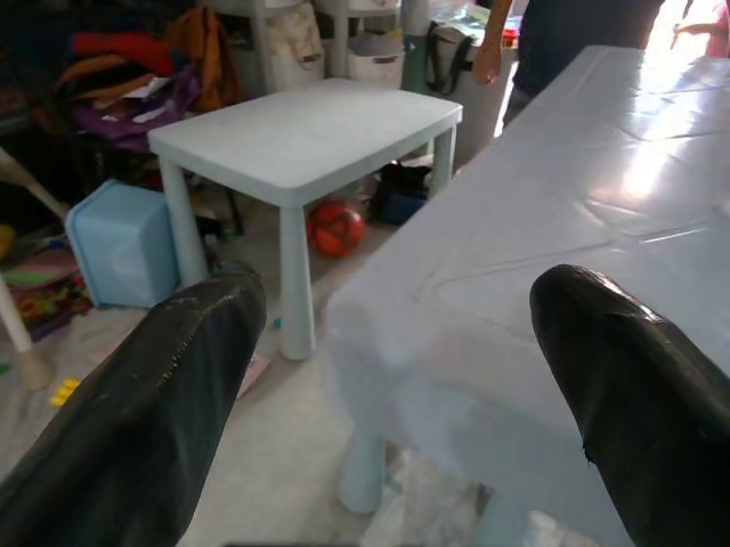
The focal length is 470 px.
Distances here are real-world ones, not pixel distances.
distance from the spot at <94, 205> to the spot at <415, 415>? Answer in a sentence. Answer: As the crow flies, the spot at <94, 205> to the spot at <415, 415> is 123.0 cm.
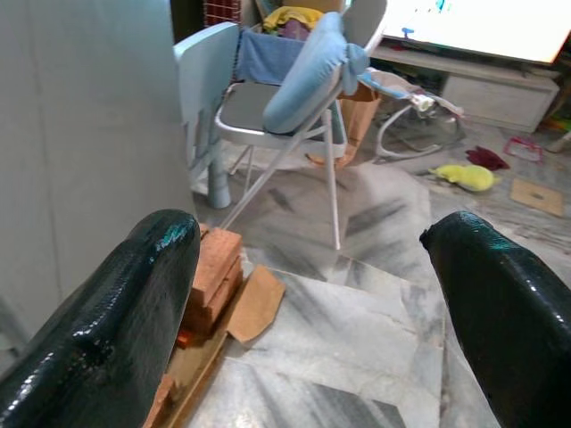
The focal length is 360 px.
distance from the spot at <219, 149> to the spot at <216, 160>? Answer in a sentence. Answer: As the crow flies, the spot at <219, 149> to the spot at <216, 160> is 4.7 cm.
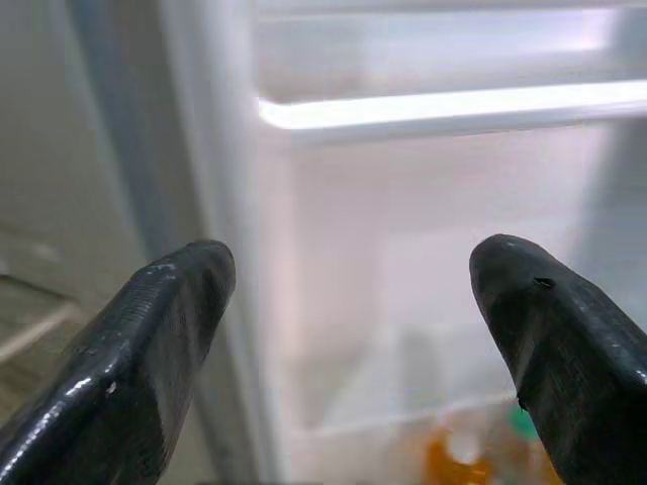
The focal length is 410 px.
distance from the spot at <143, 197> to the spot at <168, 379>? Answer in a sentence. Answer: As the crow flies, the spot at <143, 197> to the spot at <168, 379> is 18.8 cm.
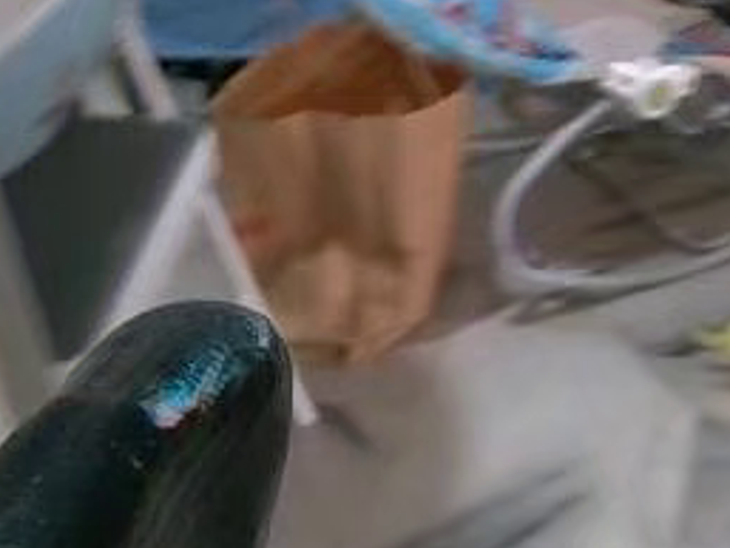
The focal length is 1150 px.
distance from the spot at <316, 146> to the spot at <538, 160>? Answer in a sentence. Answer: As the crow flies, the spot at <316, 146> to the spot at <538, 160> is 26.6 cm.
